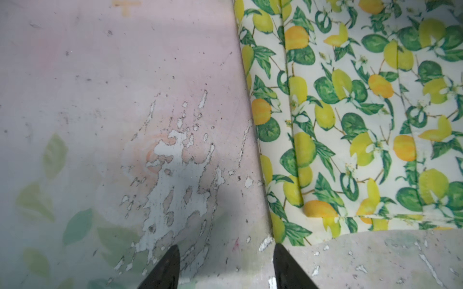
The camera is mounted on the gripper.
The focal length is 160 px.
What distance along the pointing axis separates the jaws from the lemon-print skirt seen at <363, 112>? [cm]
7.8

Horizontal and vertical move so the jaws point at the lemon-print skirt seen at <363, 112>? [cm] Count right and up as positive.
[12.1, 5.7]

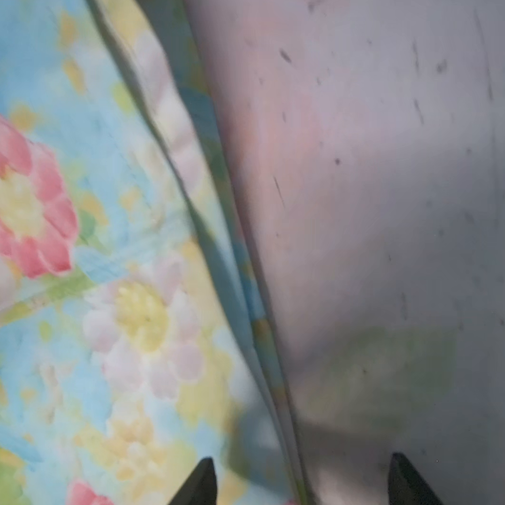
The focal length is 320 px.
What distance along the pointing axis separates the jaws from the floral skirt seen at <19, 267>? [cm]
4.8

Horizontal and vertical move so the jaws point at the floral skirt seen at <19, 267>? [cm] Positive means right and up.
[-10.0, 4.1]

